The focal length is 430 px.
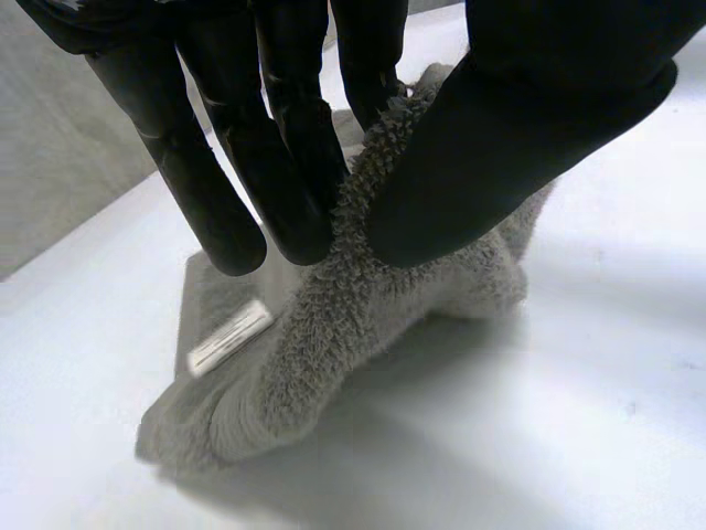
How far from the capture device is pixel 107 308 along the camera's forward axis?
46.3 cm

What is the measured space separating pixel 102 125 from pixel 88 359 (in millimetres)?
449

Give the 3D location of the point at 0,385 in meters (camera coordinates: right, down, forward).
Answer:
(-0.351, 0.116, 0.426)

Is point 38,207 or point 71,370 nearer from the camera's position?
point 71,370

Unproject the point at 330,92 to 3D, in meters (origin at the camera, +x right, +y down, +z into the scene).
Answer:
(-0.042, -0.311, 0.760)

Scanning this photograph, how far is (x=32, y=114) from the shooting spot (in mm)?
624

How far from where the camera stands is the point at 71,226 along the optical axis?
0.68 metres

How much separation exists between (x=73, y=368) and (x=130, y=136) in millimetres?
459

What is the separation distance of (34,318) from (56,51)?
1.316 feet

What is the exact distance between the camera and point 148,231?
57.5 cm

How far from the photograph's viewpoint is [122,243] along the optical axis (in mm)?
574

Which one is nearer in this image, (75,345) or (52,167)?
(75,345)

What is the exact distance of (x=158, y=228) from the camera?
572mm

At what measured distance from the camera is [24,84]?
0.61 metres

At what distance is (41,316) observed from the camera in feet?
1.66

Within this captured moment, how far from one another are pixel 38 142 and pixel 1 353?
0.33 m

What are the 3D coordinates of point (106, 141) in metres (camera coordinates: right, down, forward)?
(-0.402, -0.206, 0.698)

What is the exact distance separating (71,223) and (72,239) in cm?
4.0

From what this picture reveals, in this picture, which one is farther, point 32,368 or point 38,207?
point 38,207

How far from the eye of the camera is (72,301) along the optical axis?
0.50 m

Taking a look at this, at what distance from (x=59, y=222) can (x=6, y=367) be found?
30.1cm
